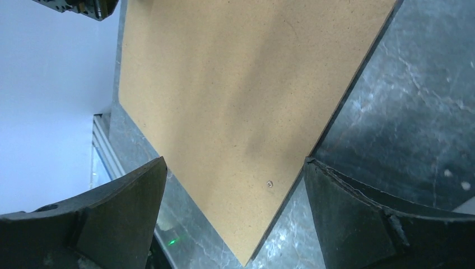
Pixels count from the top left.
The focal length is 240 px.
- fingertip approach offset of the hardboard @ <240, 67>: 3.0 in
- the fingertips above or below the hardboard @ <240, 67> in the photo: below
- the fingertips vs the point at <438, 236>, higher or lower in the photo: higher
